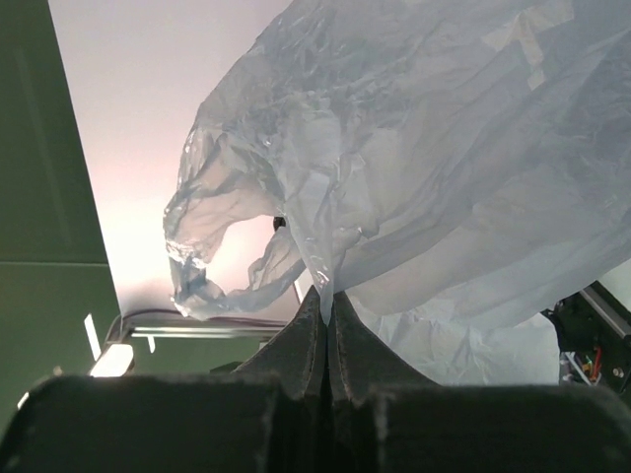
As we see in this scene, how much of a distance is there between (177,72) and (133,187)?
0.838ft

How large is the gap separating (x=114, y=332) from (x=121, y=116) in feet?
1.607

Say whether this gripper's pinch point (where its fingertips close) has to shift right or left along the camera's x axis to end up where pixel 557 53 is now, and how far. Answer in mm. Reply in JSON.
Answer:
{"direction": "right", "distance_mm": 94}

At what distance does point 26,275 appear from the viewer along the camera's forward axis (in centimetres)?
117.1

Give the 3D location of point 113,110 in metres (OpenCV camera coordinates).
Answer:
(-0.378, -0.236, 0.809)

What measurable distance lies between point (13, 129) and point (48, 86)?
14.5 cm

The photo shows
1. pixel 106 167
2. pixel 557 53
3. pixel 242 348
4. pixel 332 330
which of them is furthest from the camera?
pixel 242 348

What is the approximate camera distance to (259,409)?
1.24 inches

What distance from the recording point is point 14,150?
39.49 inches

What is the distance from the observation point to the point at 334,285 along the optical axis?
13.0 centimetres

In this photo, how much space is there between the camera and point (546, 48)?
0.167 m

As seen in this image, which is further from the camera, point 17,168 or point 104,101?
point 17,168

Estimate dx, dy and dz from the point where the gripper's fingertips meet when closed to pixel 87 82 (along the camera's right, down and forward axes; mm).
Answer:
(-419, -298, 636)

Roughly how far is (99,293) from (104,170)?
46.0 centimetres

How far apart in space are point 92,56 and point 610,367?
3.291 feet

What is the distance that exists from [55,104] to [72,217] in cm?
27.6

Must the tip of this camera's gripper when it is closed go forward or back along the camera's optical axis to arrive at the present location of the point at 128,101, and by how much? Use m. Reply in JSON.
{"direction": "forward", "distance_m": 0.650}

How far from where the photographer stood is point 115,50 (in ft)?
2.490

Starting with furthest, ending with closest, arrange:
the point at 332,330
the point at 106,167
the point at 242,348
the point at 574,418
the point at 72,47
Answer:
the point at 242,348
the point at 106,167
the point at 72,47
the point at 332,330
the point at 574,418

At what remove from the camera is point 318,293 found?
123mm

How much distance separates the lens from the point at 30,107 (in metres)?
0.956

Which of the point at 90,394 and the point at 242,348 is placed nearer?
the point at 90,394

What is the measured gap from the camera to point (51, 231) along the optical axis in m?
1.101

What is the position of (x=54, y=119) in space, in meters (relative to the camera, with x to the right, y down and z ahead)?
(-0.582, -0.261, 0.966)

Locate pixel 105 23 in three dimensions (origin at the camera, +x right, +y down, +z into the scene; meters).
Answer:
(-0.360, -0.366, 0.737)

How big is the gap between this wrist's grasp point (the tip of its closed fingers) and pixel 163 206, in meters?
0.822

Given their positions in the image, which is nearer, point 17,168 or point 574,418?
point 574,418
